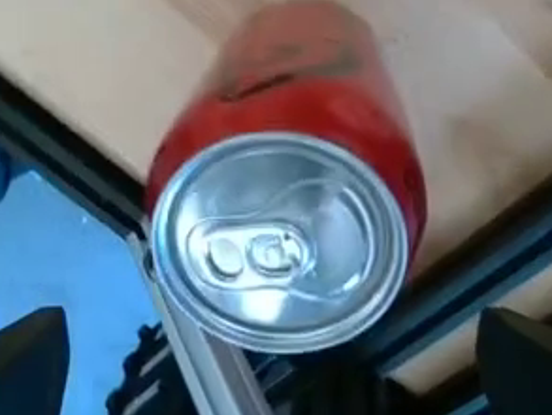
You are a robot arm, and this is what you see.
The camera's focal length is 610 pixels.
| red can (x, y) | (285, 193) |
